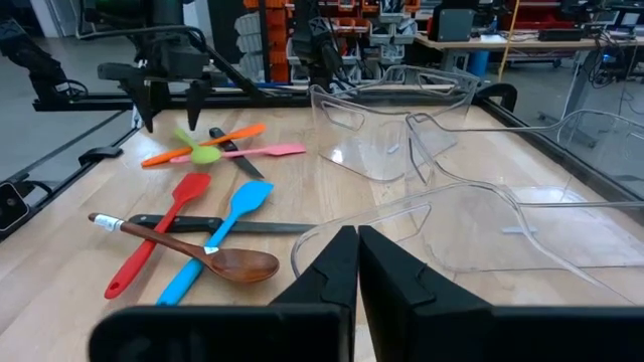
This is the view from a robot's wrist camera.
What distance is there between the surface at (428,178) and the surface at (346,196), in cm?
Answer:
about 13.4 centimetres
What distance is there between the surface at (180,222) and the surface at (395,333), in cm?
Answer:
about 34.3 centimetres
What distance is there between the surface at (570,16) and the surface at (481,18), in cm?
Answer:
about 144.9 centimetres
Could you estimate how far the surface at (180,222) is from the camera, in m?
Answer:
about 0.362 metres
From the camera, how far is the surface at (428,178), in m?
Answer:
about 0.314 metres
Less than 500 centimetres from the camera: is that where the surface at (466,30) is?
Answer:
yes
